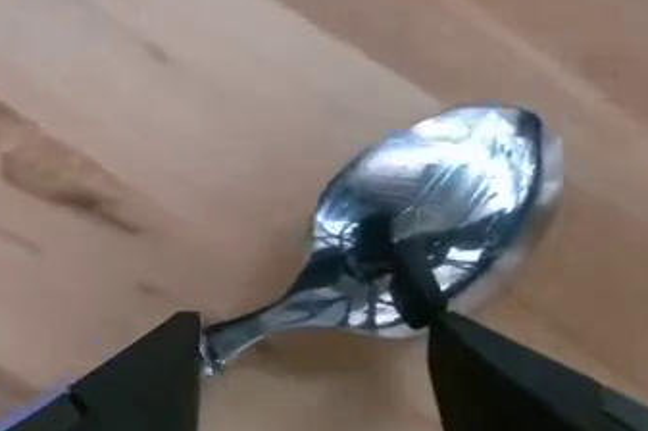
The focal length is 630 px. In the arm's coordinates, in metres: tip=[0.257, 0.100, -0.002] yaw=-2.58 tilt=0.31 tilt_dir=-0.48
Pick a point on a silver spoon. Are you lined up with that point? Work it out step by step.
Silver spoon: pixel (439, 220)
Going straight down, the gripper lands at: (328, 335)
Gap right in the image ≈ 0.019 m
Gap up in the image ≈ 0.020 m
Image right, in the arm's axes = (cos(yaw), sin(yaw)) = (cos(-2.58), sin(-2.58)) = (-0.846, -0.533)
Image up, in the arm's axes = (-sin(yaw), cos(yaw)) = (0.533, -0.846)
Move = gap right · image right + gap up · image up = 0.019 · (-0.846, -0.533) + 0.020 · (0.533, -0.846) = (-0.005, -0.027) m
Goal = tip + move = (0.257, 0.100) + (-0.005, -0.027) = (0.252, 0.073) m
Length of the move = √((-0.005)² + (-0.027)²) = 0.027 m
Lined up (within 0.02 m)? 0.027 ≥ 0.02, so no
